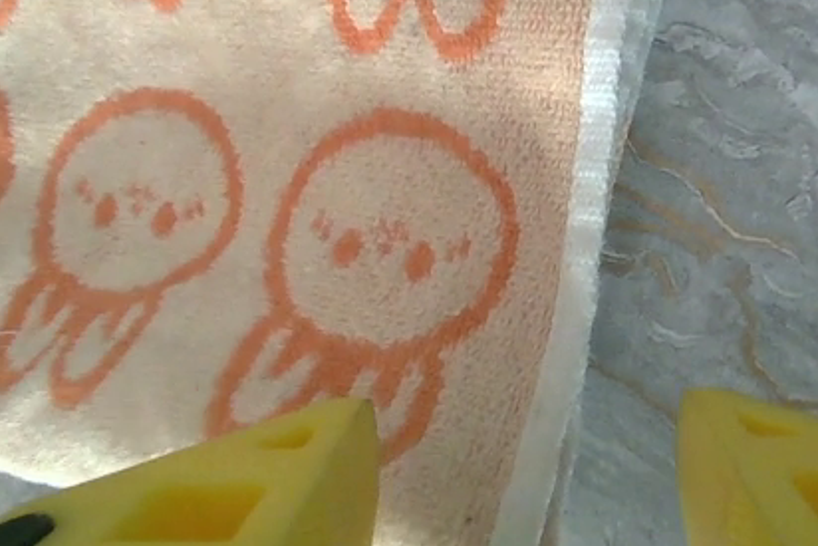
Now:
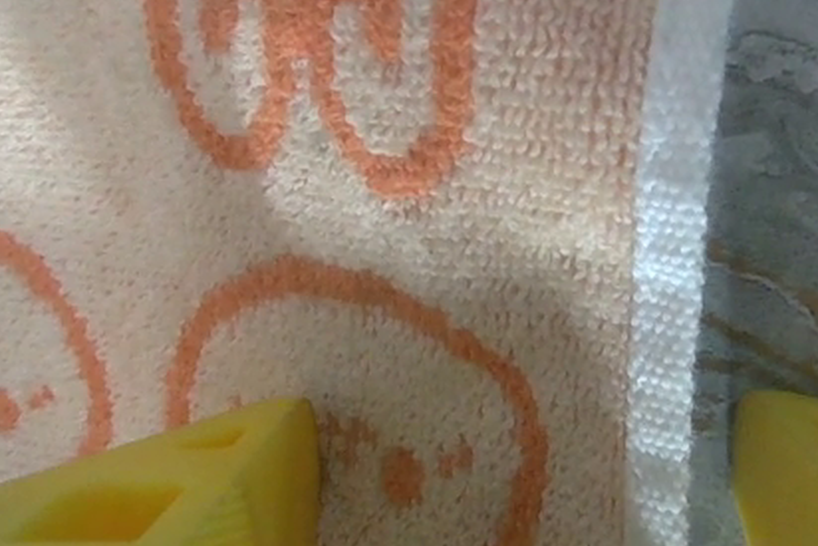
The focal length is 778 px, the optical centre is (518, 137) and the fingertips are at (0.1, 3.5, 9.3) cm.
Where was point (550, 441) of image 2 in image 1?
[521, 233]
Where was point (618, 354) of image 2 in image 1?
[568, 164]
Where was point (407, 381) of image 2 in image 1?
[438, 193]
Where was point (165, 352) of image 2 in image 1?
[285, 179]
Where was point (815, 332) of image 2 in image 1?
[703, 207]
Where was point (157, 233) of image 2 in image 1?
[300, 97]
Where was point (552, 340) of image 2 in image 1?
[531, 160]
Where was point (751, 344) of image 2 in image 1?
[662, 213]
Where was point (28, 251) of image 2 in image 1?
[213, 111]
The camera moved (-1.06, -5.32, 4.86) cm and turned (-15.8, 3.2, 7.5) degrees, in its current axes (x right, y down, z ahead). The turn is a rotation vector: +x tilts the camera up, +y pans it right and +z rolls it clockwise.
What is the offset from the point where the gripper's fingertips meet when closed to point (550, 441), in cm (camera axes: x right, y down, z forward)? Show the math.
Same point in image 1: (521, 233)
Lens distortion: small
Without the rotation = (521, 233) rotated by (15.8, -3.2, -7.5) degrees = (476, 19)
Parallax in y = 19 - 441 = -422 px
Pixels from centre = 19 - 137 = -118 px
Depth = (focal length · move down - pixels from centre · move ahead) / parallax = (778 · (-5.32) - (-118) · 4.86) / (-422) = (-4138.96 - (-573.48)) / (-422) = -3565.48 / (-422) = 8.4 cm
Right of the camera = (x - centre x) · depth / focal length = (550 - 518) · 8.4 / 778 = 0.3 cm
Down from the camera = (y - centre y) · depth / focal length = (441 - 137) · 8.4 / 778 = 3.3 cm
Offset = (right, down, depth) - fingertips = (0.3, 3.3, 8.4) - (0.1, 3.5, 9.3) = (0.2, -0.2, -0.9) cm
Would closing now pinch that exact spot? yes
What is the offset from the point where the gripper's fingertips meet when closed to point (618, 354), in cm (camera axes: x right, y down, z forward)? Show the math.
Same point in image 1: (568, 164)
Lens distortion: small
Without the rotation = (568, 164) rotated by (15.8, -3.2, -7.5) degrees = (514, -58)
Parallax in y = -58 - 354 = -412 px
Pixels from centre = -58 - 137 = -195 px
Depth = (focal length · move down - pixels from centre · move ahead) / parallax = (778 · (-5.32) - (-195) · 4.86) / (-412) = (-4138.96 - (-947.7)) / (-412) = -3191.26 / (-412) = 7.7 cm
Right of the camera = (x - centre x) · depth / focal length = (618 - 518) · 7.7 / 778 = 1.0 cm
Down from the camera = (y - centre y) · depth / focal length = (354 - 137) · 7.7 / 778 = 2.1 cm
Offset = (right, down, depth) - fingertips = (1.0, 2.1, 7.7) - (0.1, 3.5, 9.3) = (0.9, -1.4, -1.6) cm
Would closing now pinch that exact spot? no
